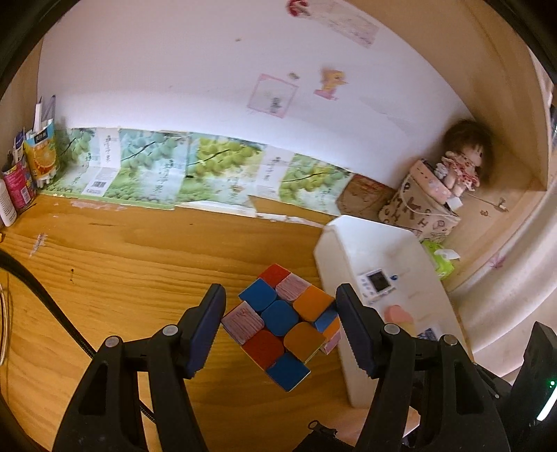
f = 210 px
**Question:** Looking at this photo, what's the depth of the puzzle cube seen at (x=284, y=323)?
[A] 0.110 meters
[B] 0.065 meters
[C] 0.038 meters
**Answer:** [A] 0.110 meters

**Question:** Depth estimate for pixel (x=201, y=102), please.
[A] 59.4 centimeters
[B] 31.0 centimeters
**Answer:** [B] 31.0 centimeters

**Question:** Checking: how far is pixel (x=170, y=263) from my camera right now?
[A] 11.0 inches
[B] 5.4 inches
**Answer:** [A] 11.0 inches

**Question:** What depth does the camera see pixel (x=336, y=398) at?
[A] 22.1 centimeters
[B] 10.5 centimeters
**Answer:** [A] 22.1 centimeters

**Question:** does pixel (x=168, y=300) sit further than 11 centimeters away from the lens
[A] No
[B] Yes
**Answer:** [B] Yes

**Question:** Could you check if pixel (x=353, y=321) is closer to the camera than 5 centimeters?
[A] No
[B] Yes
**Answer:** [A] No

